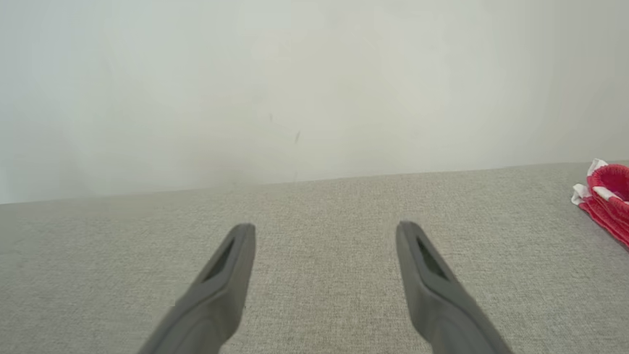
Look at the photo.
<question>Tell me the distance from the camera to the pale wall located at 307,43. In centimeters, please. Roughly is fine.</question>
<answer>51 centimeters</answer>
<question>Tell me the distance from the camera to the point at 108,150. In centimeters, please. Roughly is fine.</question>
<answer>62 centimeters</answer>
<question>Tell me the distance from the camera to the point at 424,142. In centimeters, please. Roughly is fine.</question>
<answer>53 centimeters</answer>
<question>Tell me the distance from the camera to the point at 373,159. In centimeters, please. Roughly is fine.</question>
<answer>55 centimeters</answer>
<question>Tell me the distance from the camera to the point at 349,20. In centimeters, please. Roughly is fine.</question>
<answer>49 centimeters</answer>
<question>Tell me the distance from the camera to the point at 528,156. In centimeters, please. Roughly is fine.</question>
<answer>51 centimeters</answer>
